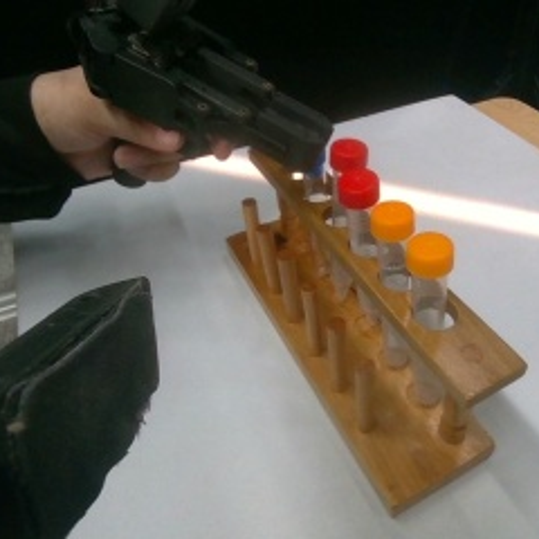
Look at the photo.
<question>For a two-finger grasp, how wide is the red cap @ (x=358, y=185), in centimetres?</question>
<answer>About 1.8 cm across.</answer>
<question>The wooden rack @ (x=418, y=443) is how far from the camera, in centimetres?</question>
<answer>Maybe 26.3 cm.</answer>
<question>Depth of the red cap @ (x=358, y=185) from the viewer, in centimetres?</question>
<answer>Somewhere near 23.5 cm.</answer>
